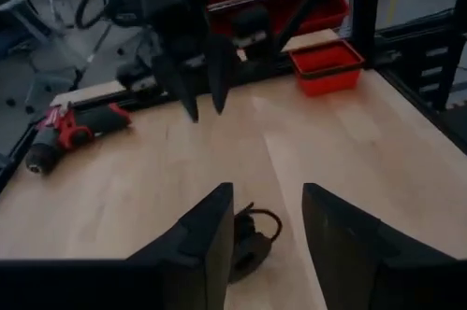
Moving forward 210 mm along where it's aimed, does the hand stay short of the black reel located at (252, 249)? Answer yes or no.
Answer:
no
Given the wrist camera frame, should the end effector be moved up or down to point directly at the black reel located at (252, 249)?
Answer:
down
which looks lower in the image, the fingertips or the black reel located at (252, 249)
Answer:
the black reel located at (252, 249)
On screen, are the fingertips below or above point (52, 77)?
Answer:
below
